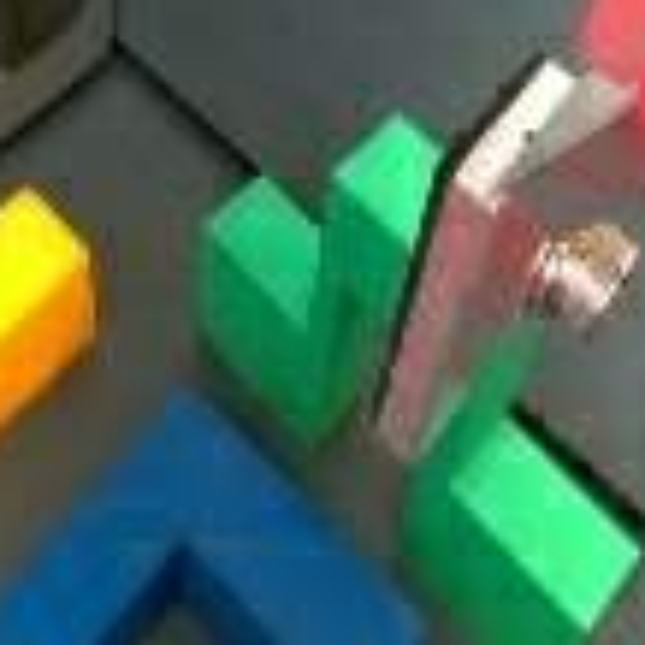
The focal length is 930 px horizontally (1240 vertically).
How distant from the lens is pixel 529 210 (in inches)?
4.27

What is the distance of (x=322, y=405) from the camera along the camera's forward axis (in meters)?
0.334

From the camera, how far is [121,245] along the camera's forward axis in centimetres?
38.1

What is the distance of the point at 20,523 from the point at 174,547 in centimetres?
6.5

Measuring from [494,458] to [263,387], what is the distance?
0.089 metres

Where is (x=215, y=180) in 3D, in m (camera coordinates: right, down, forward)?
(-0.047, -0.046, 0.406)

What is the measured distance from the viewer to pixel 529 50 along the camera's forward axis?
0.366 meters

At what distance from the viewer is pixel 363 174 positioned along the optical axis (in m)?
0.275

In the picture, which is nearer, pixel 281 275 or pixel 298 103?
pixel 281 275

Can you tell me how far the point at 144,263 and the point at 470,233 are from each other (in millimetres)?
281

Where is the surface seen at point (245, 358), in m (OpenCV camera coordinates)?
(-0.029, 0.010, 0.350)

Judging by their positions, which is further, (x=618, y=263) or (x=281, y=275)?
(x=281, y=275)

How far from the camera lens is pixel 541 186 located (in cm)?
10.6

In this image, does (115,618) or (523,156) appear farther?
(115,618)

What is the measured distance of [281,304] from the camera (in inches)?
12.60

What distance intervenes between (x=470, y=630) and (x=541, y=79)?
0.226 m

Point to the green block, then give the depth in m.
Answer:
(340,275), 0.292 m

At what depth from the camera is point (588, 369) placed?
1.170ft
